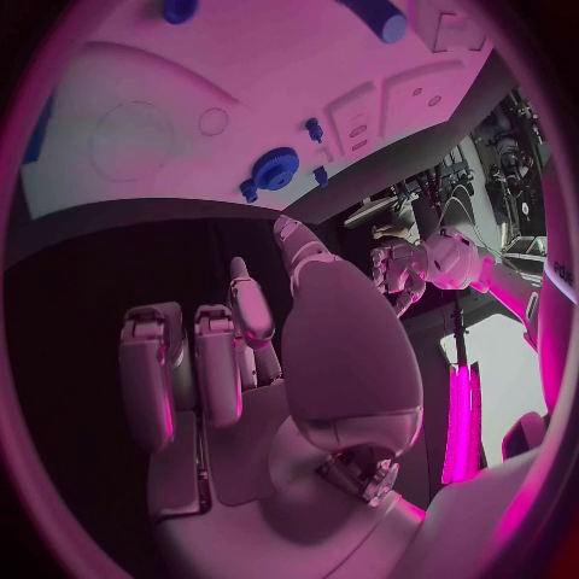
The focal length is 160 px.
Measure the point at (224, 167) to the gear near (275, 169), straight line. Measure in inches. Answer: 2.3
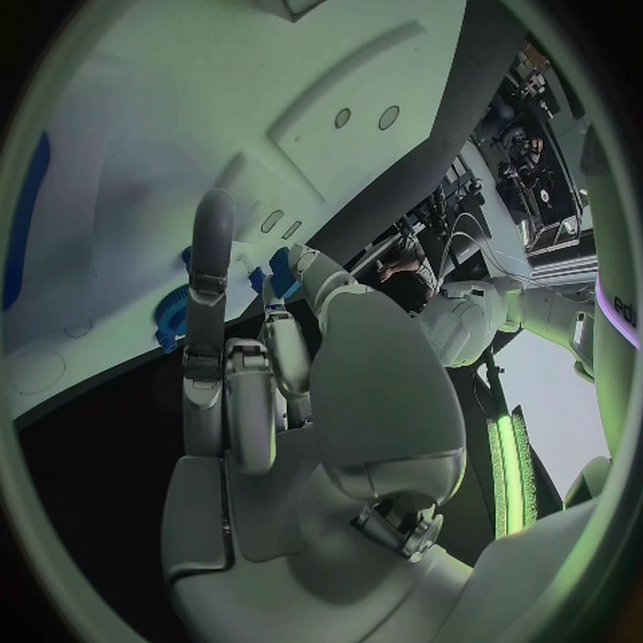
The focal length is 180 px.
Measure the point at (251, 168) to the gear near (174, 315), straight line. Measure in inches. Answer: 4.9
